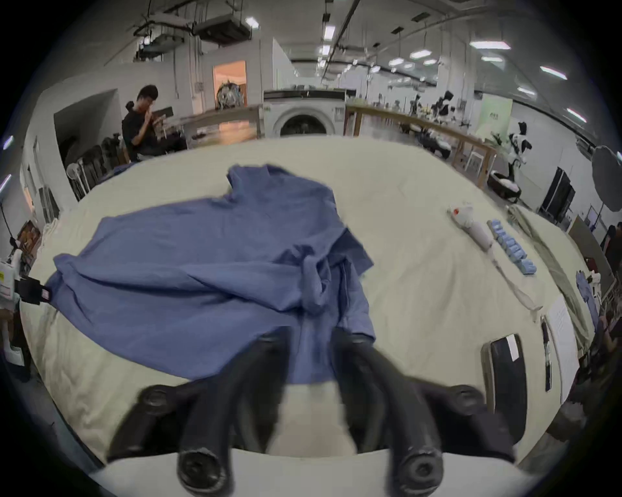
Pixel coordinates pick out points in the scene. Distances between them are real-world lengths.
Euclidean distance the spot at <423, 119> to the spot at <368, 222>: 149 centimetres
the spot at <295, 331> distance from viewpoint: 14 centimetres
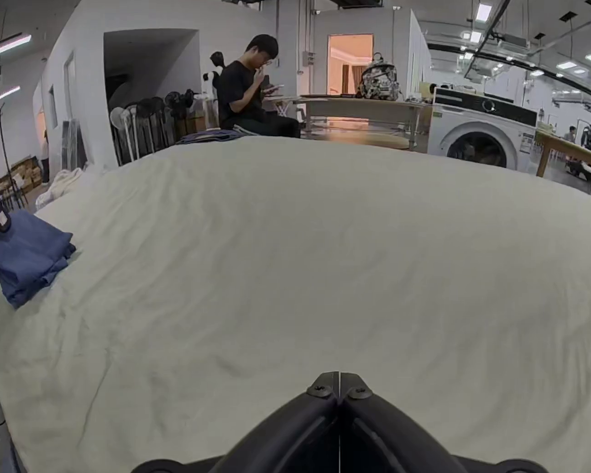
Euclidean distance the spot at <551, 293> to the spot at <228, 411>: 38 centimetres
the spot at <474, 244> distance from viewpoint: 31 centimetres
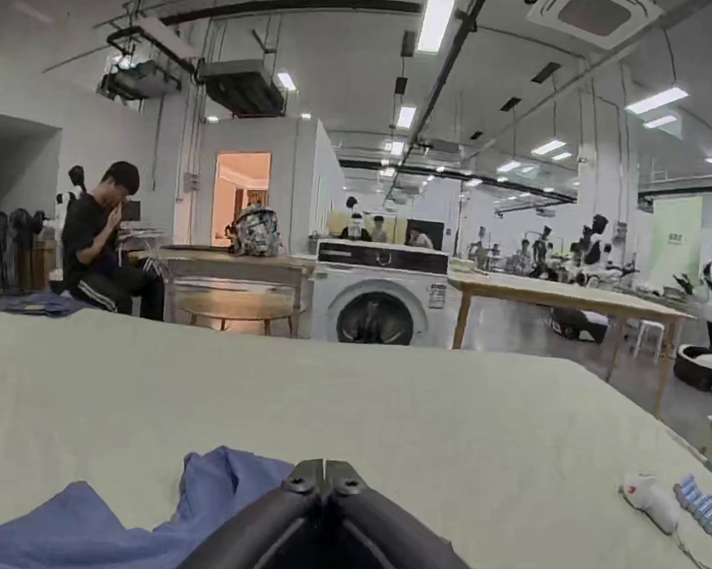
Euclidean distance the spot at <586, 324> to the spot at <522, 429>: 390 centimetres
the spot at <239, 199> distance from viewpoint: 686 centimetres
